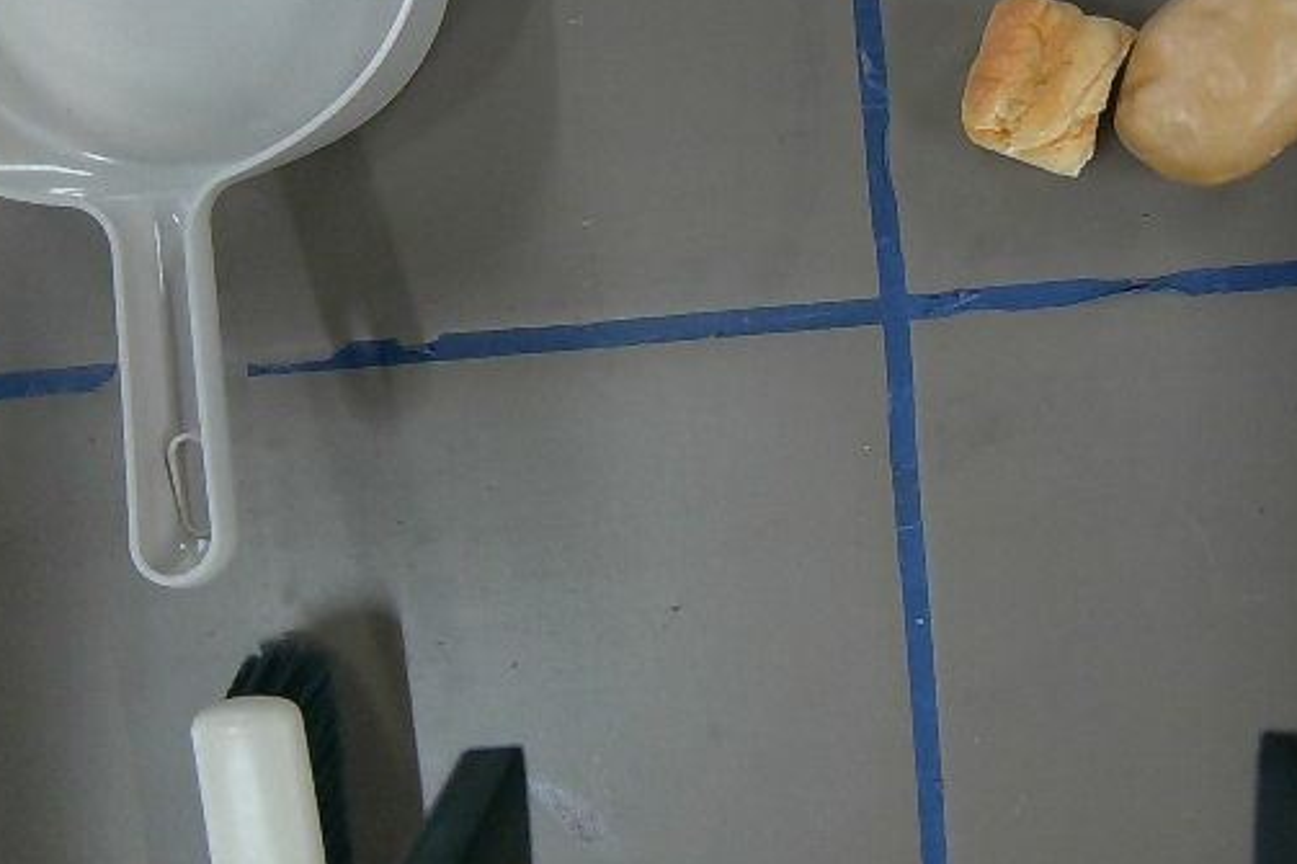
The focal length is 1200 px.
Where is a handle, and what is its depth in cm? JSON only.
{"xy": [179, 470], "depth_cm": 38.6}
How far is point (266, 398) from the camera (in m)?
0.464
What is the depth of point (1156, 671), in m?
0.464
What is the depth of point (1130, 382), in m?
0.455
